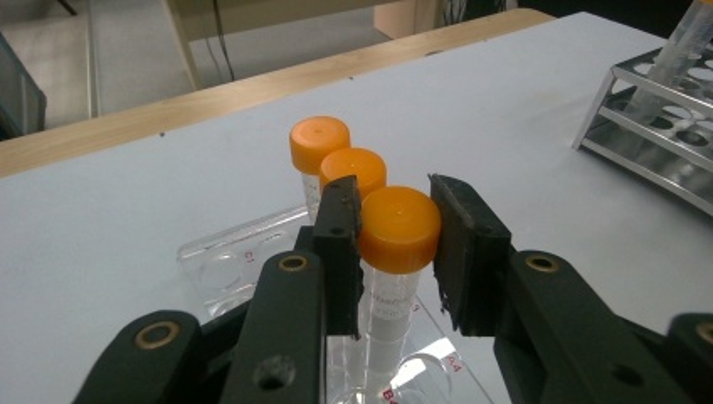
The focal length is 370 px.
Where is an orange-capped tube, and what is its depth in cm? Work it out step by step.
Location: (347, 162)
Opposite edges: (321, 162), (386, 180)
Apparent size = √((386 - 321)² + (180 - 162)²) = 67 px
Real size ≈ 1.8 cm
Distance = focal length × real size / apparent size = 370 × 1.8 / 67 = 9.9 cm
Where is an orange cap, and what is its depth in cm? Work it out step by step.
Location: (320, 132)
Opposite edges: (293, 161), (339, 119)
Apparent size = √((339 - 293)² + (161 - 119)²) = 62 px
Real size ≈ 2.1 cm
Distance = focal length × real size / apparent size = 370 × 2.1 / 62 = 12.5 cm
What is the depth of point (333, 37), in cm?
217.0
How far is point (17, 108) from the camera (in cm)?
125.9
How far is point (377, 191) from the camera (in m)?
0.094
